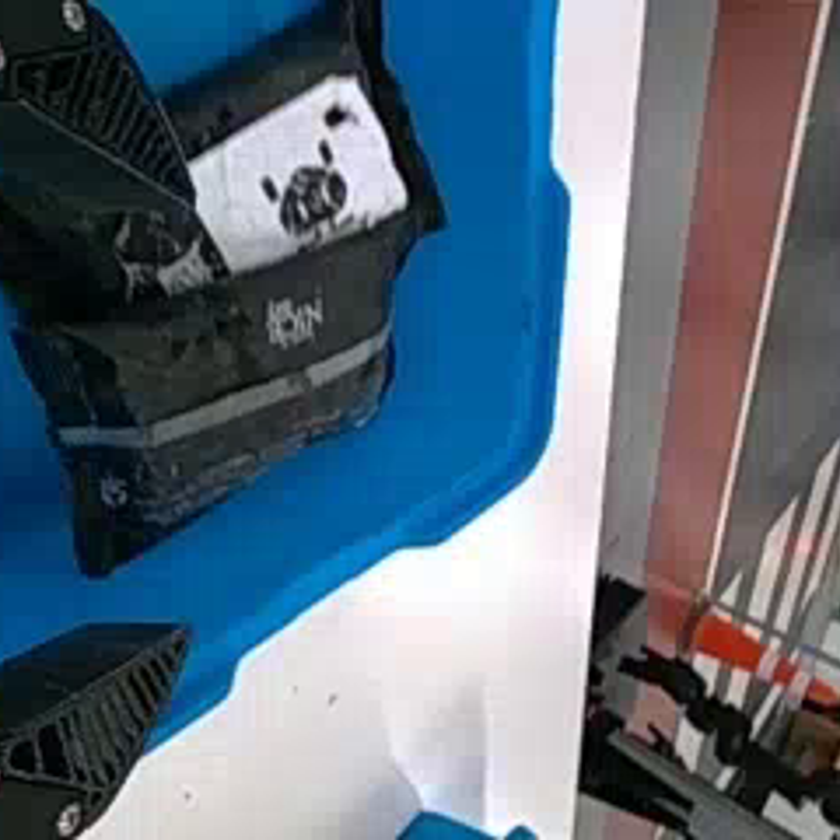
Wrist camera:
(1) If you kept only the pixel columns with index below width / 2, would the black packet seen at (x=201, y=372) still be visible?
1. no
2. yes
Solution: 2
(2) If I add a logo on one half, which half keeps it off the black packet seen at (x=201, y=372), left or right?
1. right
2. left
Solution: 1
